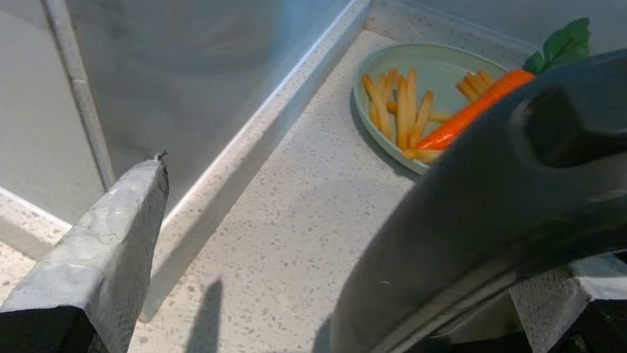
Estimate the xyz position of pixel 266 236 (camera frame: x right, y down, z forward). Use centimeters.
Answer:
(-3.4, 4.4, 29.4)

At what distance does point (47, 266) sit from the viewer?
3.32 inches

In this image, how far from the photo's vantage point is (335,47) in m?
0.415

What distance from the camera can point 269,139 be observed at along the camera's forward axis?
12.98 inches

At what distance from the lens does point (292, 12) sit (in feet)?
1.001

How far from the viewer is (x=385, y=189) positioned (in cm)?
34.8

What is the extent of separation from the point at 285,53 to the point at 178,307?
0.205 metres

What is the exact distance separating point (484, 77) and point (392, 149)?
6.82 inches

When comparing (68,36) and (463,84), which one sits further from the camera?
(463,84)

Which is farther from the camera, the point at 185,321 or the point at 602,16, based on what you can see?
the point at 602,16

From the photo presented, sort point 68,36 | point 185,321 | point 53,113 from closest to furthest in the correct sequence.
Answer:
1. point 68,36
2. point 53,113
3. point 185,321

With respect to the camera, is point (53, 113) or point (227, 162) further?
point (227, 162)

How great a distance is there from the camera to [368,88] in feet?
1.333

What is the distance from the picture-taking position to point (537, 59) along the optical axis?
425 millimetres

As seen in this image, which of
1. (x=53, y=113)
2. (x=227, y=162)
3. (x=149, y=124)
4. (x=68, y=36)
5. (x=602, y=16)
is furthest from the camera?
(x=602, y=16)

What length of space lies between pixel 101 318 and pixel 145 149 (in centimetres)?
11.5

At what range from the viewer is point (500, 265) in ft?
0.266

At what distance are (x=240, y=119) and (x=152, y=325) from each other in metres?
0.147

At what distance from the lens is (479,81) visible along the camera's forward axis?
448mm

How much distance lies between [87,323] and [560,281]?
0.330 ft

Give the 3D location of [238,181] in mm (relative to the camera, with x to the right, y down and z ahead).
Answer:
(-55, 4, 294)

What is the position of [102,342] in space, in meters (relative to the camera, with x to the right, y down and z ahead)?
(-0.045, 0.036, 0.083)

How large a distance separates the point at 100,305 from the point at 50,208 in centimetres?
16.8
